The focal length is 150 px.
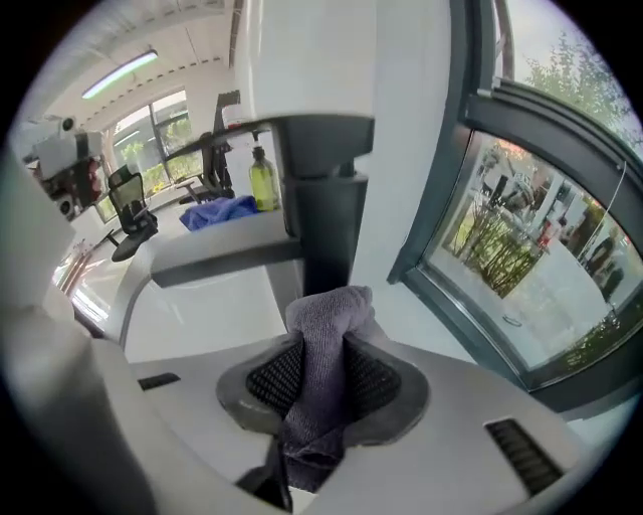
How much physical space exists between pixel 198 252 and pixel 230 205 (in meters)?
0.286

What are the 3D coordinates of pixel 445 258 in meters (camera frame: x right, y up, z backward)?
(0.520, 0.007, -0.549)

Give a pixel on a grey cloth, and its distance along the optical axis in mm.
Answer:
(327, 363), 91 mm

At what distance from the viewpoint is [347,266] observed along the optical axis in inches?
4.30

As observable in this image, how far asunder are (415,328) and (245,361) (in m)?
0.592

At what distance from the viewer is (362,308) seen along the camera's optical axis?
11.1 centimetres

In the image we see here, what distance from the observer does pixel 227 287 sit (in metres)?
0.222

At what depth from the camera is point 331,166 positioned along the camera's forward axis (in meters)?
0.063

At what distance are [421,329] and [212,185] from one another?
247.2 centimetres

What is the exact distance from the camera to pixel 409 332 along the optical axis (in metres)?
0.471

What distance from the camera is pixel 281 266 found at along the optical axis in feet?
0.791

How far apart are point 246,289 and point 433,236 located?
611mm

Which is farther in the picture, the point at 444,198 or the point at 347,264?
the point at 444,198

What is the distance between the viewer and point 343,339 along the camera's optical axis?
3.86 inches

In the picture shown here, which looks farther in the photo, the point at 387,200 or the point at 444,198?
the point at 444,198

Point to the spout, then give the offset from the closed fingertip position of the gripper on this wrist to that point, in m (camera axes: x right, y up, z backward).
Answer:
[216, 256], offset (-0.057, 0.055, 0.028)

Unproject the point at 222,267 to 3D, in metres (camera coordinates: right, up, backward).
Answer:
(-0.063, -0.005, -0.083)

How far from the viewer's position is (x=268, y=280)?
224 millimetres

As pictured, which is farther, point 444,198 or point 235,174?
point 235,174

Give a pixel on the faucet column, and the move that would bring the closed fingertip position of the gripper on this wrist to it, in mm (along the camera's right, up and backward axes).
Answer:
[327, 226], offset (9, 71, 24)
